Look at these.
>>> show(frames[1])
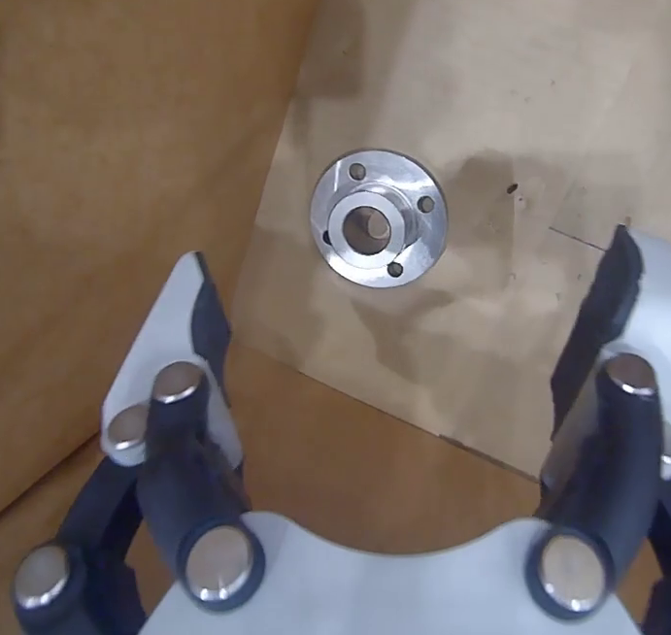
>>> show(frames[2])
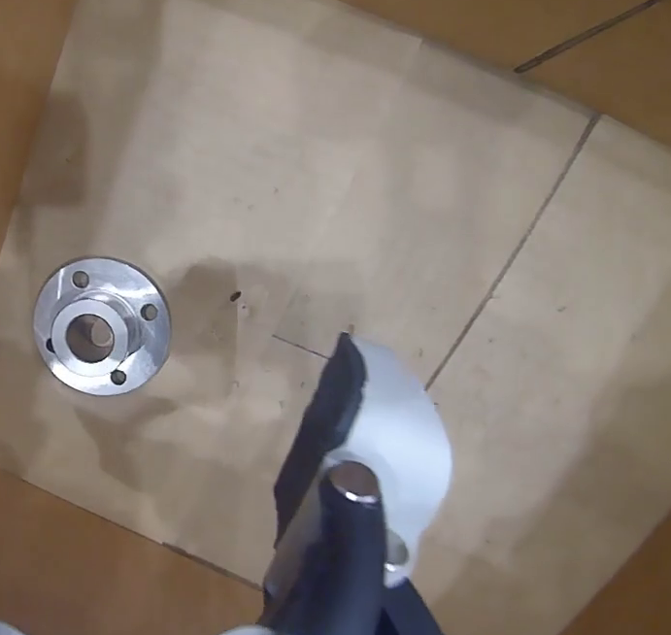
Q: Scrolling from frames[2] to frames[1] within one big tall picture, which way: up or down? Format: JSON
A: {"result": "down"}
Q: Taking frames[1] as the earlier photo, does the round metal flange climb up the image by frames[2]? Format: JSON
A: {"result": "no"}
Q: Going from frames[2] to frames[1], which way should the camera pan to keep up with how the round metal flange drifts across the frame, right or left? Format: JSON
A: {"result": "right"}
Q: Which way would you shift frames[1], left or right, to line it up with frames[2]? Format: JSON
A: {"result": "left"}
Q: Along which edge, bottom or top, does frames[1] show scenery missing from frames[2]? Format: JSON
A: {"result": "bottom"}
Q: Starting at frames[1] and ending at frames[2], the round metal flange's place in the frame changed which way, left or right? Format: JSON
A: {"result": "left"}
